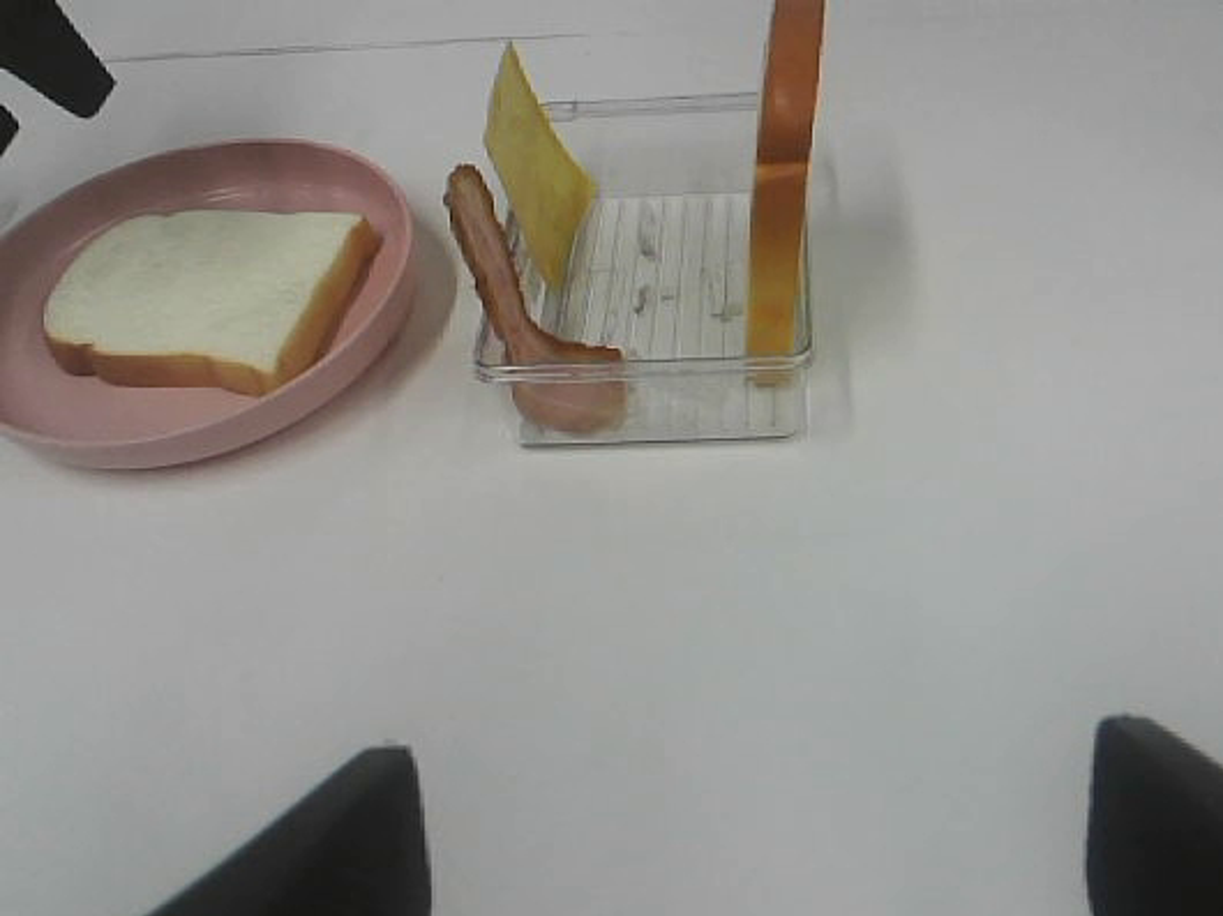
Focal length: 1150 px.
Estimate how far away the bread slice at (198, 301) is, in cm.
50.6
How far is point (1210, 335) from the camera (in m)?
0.50
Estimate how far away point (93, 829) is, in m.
0.38
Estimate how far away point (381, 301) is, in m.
0.50
